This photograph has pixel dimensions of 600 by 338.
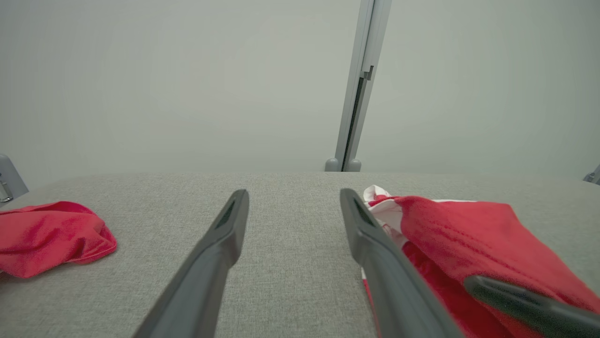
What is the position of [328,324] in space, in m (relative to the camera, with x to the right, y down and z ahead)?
(0.021, 0.104, 0.164)

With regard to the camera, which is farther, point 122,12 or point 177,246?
point 122,12

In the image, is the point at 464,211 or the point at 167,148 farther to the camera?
the point at 167,148

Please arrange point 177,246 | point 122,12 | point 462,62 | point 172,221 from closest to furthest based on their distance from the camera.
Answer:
point 177,246 → point 172,221 → point 122,12 → point 462,62

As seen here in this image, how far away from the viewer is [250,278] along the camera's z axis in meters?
0.19

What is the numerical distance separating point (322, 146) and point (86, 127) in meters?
0.65

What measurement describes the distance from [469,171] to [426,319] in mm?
923

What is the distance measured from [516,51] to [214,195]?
835 mm

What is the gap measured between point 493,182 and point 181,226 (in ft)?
1.62

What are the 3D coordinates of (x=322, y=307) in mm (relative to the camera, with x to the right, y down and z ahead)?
(17, 97, 174)

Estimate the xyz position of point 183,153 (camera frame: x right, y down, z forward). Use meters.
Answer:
(-0.335, -0.076, 0.661)

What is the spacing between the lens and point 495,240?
0.487 feet

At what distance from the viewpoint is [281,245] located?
0.738 feet

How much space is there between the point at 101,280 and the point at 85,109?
607 millimetres

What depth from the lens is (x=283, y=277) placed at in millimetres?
195

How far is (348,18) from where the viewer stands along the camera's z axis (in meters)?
0.52

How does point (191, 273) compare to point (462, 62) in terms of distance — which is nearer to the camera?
point (191, 273)

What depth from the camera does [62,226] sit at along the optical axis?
0.649 feet

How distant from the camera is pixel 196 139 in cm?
64.2

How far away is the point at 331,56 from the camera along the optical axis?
564 mm

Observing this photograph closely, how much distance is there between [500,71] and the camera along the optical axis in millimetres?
610

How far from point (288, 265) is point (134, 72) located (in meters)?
0.61

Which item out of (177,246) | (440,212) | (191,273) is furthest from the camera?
(177,246)
